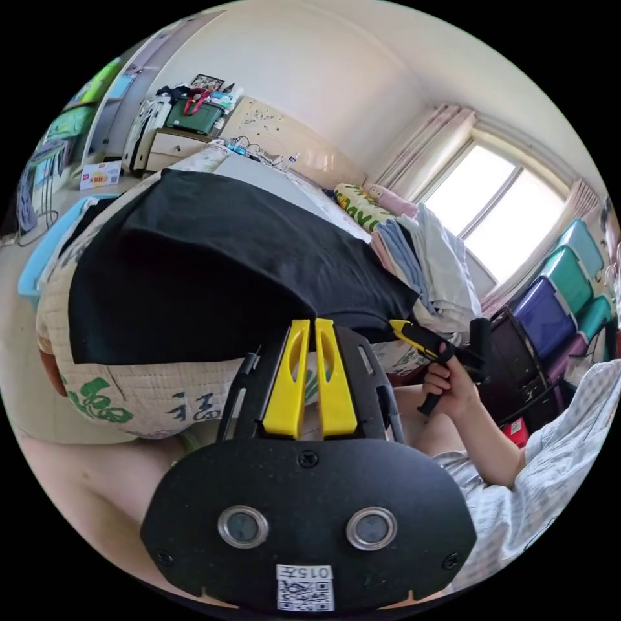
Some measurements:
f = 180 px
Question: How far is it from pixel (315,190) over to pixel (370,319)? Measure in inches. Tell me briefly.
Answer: Estimated: 66.8 inches.

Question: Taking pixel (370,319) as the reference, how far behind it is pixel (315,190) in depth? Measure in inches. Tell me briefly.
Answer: About 47.7 inches further away.

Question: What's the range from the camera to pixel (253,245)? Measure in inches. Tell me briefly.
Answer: 7.3 inches or so.

